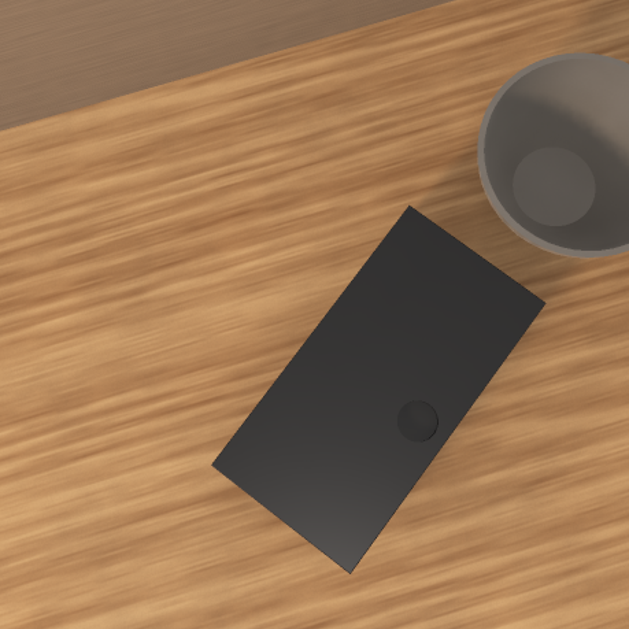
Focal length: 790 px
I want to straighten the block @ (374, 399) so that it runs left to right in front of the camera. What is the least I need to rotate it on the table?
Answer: About 53 deg.
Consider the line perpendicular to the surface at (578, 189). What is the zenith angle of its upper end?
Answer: About 0 deg.
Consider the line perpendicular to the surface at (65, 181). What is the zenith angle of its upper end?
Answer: About 0 deg.
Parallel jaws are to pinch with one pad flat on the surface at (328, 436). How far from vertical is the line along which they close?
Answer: About 0 deg.
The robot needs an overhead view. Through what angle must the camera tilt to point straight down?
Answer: About 9 deg.
